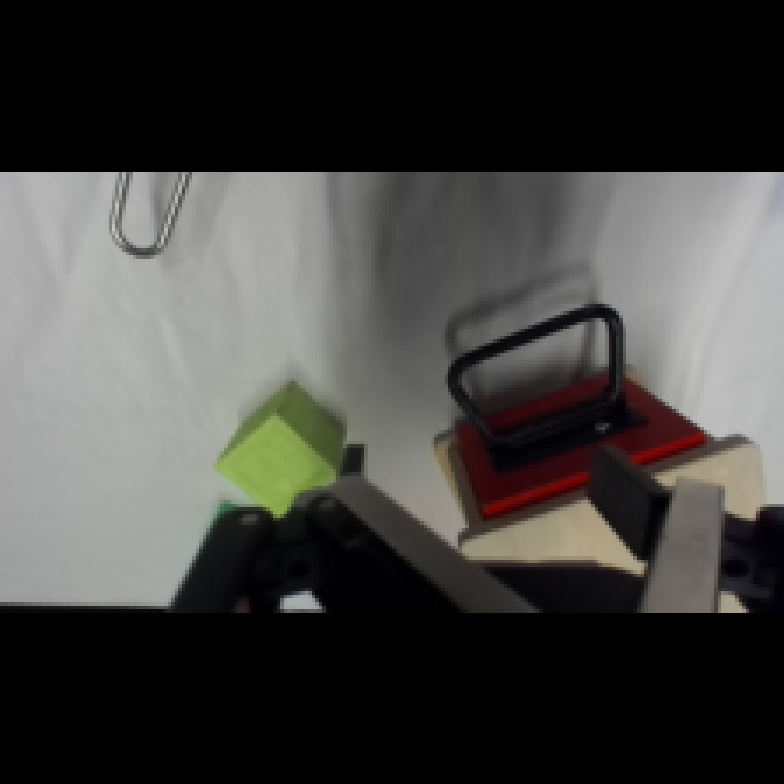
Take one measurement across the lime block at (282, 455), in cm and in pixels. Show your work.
Physical size ≈ 7.3 cm
Opposite edges: (249, 494), (323, 410)
Size in the image = √((323 - 249)² + (494 - 410)²) = 112 px
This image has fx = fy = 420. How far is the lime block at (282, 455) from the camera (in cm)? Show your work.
Depth = focal length × physical size / size in the image = 420 × 7.3 / 112 = 27.4 cm
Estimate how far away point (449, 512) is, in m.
0.349
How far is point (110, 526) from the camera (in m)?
0.340
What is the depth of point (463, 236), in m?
0.262
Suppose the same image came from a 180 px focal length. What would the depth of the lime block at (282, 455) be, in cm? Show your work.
Depth = focal length × physical size / size in the image = 180 × 7.3 / 112 = 11.7 cm
